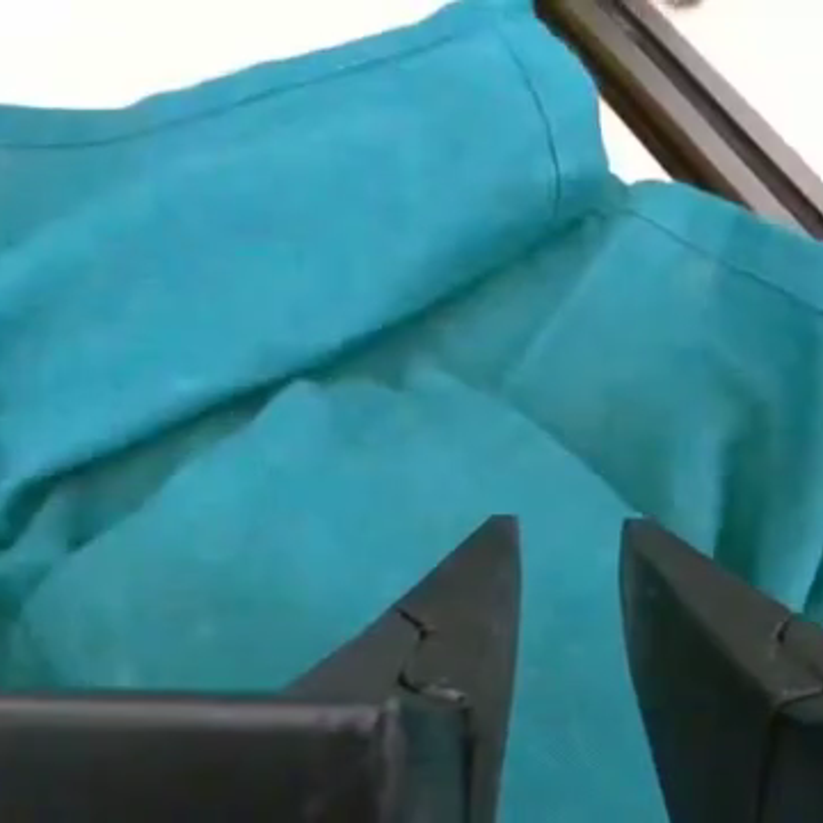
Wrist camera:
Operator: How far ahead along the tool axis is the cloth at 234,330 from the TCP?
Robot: About 2.5 in.
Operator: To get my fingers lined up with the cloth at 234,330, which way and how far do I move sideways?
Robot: Around 2.7 in to the left.
